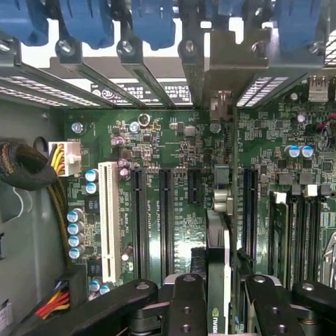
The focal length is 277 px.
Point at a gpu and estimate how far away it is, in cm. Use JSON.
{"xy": [219, 238], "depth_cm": 13.9}
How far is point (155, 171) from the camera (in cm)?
20.3
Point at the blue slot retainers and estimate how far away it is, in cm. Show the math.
Pixel: (152, 21)
Endpoints: (133, 25), (175, 25)
Apparent size = 175 - 133 = 42 px
Real size ≈ 1.2 cm
Depth = focal length * real size / apparent size = 277 * 1.2 / 42 = 7.9 cm
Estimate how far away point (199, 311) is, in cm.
8.4
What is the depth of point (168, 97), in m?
0.162
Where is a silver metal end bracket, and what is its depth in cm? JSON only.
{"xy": [225, 66], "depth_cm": 9.2}
